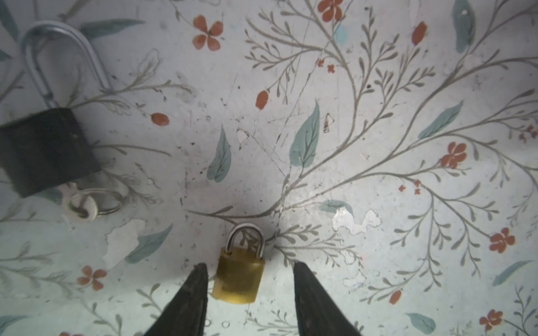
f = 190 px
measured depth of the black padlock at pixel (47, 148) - 7.8 cm
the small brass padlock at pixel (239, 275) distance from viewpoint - 9.9 cm
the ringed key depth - 8.8 cm
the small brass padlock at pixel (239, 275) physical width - 2.4 cm
